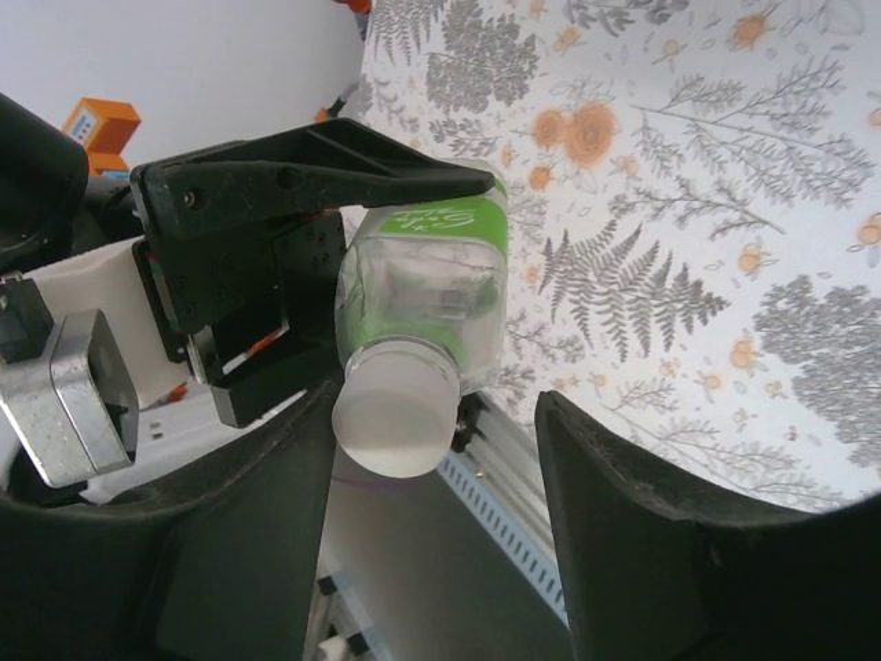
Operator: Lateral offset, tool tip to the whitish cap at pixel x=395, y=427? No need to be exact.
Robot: Left 10 mm
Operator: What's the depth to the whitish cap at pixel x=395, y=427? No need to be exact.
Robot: 136 mm
